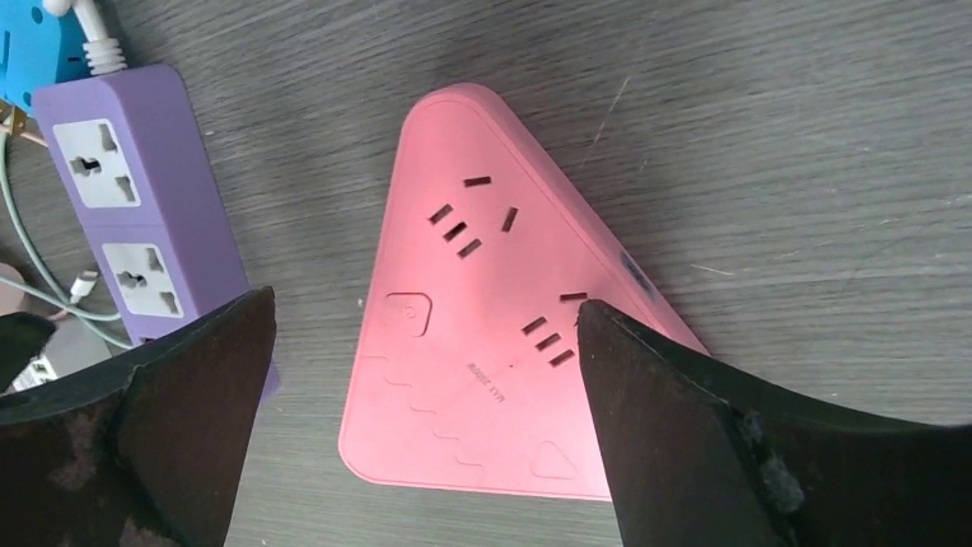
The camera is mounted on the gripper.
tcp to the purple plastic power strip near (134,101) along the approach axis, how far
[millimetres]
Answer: 81 millimetres
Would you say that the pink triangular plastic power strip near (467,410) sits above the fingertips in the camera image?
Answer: no
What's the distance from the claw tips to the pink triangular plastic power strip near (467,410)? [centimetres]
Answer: 4.5 centimetres
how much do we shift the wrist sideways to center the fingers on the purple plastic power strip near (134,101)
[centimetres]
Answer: left by 10.5 centimetres
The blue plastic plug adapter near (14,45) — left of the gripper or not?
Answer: yes
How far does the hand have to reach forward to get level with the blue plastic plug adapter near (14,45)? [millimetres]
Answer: 115 millimetres
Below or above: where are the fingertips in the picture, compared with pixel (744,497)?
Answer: above
